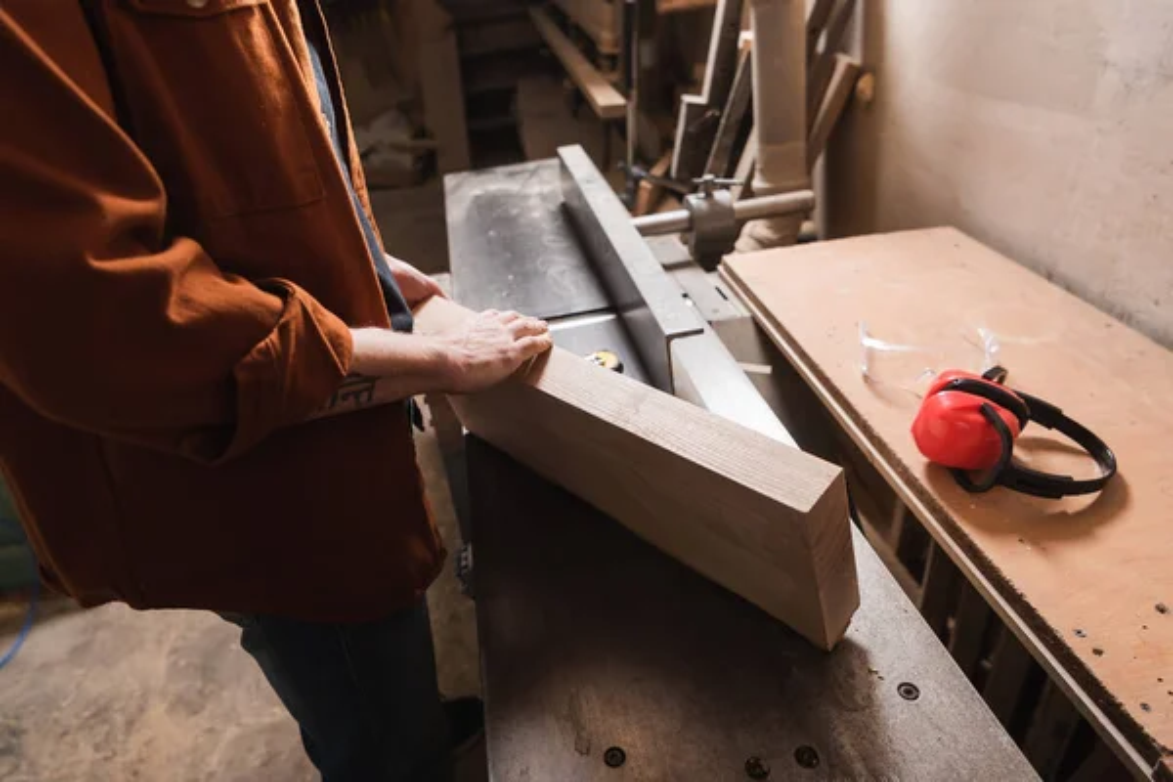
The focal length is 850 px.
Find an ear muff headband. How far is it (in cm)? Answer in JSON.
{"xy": [1007, 442], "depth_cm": 79.7}
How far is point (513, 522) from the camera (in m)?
0.809
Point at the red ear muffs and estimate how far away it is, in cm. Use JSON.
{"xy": [994, 431], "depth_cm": 80.8}
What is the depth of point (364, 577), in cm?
69.4
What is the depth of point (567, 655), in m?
0.682
